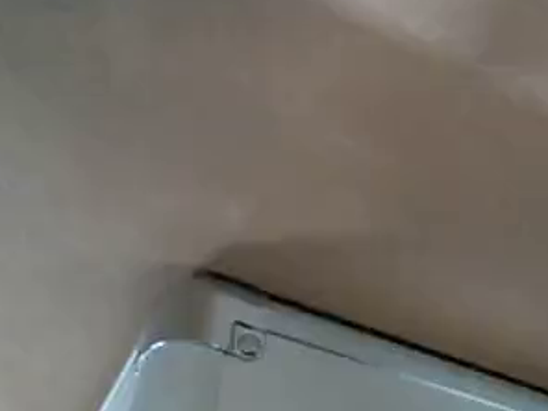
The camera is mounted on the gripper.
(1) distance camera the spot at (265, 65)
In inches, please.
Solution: 5.1 inches
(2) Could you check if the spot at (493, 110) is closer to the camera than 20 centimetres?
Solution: yes
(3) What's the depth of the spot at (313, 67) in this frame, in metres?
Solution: 0.130 metres
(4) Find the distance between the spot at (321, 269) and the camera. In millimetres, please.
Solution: 169 millimetres
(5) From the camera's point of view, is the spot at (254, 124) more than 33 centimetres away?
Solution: no
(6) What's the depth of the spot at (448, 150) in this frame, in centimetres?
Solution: 14.0 centimetres
